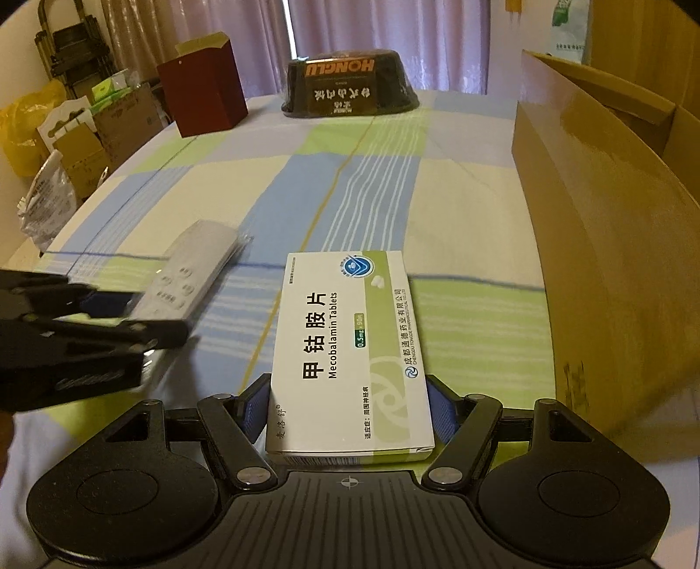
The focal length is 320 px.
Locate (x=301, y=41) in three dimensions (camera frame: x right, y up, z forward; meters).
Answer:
(-0.202, 1.108, 1.050)

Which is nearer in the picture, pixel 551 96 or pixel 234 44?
pixel 551 96

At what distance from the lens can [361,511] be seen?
0.163 feet

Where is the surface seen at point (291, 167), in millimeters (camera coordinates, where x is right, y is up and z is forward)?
(-61, 144, 325)

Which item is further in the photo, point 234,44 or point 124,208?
point 234,44

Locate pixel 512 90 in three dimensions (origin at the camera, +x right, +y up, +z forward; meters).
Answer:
(0.508, 0.663, 0.769)

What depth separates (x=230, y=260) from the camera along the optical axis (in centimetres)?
24.2

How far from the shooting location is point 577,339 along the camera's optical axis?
132 millimetres

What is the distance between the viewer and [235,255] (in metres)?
0.245

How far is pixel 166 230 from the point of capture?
284mm

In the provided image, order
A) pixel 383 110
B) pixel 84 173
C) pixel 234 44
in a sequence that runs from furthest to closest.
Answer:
pixel 234 44 > pixel 84 173 > pixel 383 110

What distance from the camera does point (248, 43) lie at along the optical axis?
41.55 inches

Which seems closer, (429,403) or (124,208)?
(429,403)

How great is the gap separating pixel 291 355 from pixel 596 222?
153 millimetres

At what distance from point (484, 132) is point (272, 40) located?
49.10 inches

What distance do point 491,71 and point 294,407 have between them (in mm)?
1361

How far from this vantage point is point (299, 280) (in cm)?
16.5

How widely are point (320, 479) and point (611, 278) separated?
0.130 metres

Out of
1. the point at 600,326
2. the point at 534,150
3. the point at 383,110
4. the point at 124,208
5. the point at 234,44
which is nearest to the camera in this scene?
the point at 600,326

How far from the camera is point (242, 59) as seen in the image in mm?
1115

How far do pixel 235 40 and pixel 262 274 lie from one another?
1468mm

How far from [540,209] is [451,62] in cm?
122.2

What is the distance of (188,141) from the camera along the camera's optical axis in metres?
0.439
